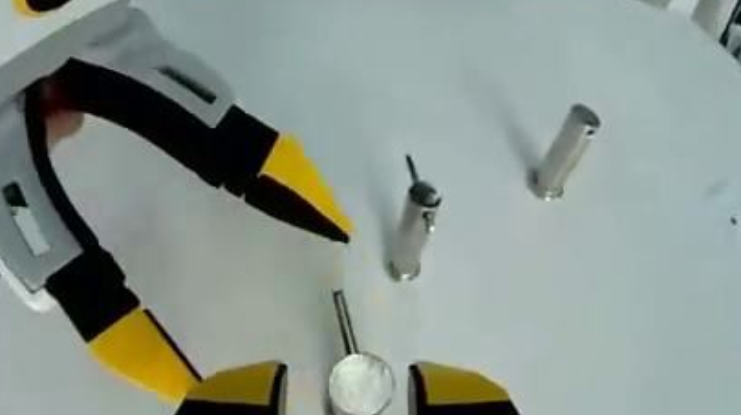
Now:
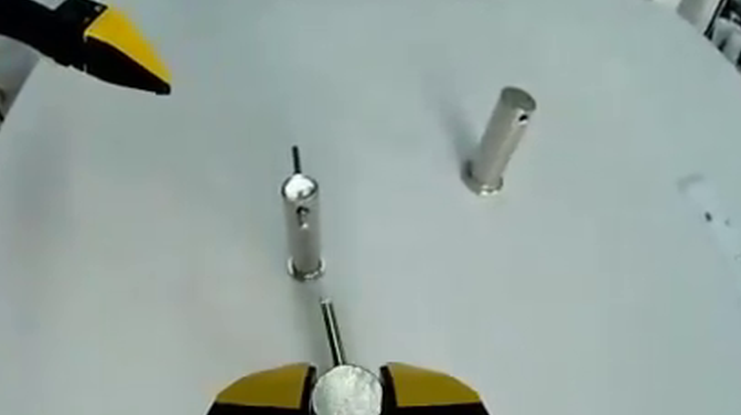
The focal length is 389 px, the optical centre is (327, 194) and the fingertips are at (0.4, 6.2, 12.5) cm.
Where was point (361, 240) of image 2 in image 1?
[444, 243]
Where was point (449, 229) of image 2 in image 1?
[520, 233]
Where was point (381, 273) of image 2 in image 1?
[464, 274]
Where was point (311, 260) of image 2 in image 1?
[410, 262]
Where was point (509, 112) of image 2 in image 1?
[577, 127]
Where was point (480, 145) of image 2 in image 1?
[546, 156]
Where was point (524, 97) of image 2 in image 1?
[589, 114]
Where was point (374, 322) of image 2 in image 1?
[444, 323]
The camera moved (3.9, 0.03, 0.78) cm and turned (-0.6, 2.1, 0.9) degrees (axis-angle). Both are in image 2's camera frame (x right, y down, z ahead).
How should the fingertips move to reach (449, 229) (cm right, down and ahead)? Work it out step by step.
Match in image 1: (520, 233)
Lens distortion: too large to triangulate
Estimated depth ~ 20.3 cm
Right of the camera ~ 6.6 cm
Down from the camera ~ 1.9 cm
Offset = (right, down, depth) - fingertips = (6.6, 1.9, 20.3) - (0.4, 6.2, 12.5) = (6.2, -4.3, 7.8) cm
Would closing now pinch that exact spot? no
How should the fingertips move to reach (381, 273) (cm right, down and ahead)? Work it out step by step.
Match in image 1: (464, 274)
Lens distortion: too large to triangulate
Estimated depth ~ 18.7 cm
Right of the camera = (x - centre x) * depth / focal length = (381 - 327) * 18.7 / 389 = 2.6 cm
Down from the camera = (y - centre y) * depth / focal length = (273 - 194) * 18.7 / 389 = 3.8 cm
Offset = (right, down, depth) - fingertips = (2.6, 3.8, 18.7) - (0.4, 6.2, 12.5) = (2.2, -2.4, 6.2) cm
Would closing now pinch that exact spot? no
